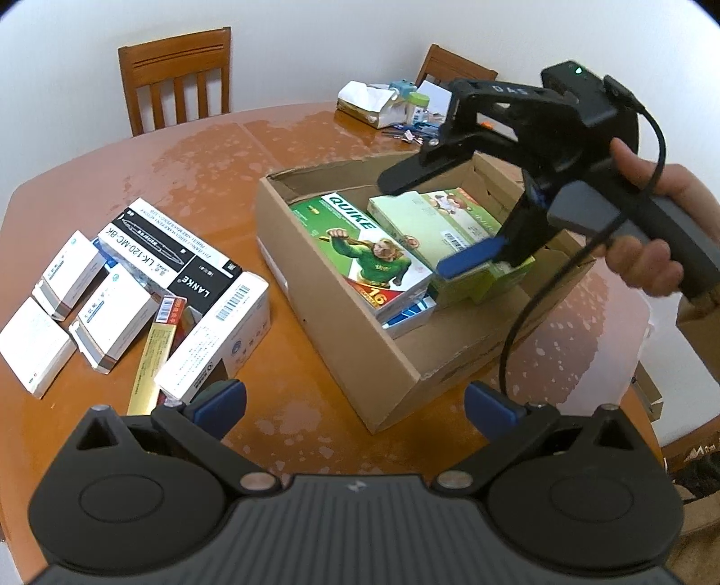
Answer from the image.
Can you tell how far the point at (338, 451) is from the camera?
Depth: 24.6 cm.
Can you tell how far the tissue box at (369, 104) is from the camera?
Depth: 61.0 cm.
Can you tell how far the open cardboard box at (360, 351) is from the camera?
Depth: 21.6 cm.
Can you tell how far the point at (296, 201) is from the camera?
Depth: 31.6 cm.
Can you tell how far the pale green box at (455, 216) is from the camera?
Depth: 38.6 cm.
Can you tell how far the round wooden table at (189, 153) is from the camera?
Depth: 46.7 cm.
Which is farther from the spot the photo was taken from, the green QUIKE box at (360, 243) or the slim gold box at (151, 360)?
The green QUIKE box, by depth.
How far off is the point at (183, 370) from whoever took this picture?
The point at (183, 370) sits about 20.0 cm away.
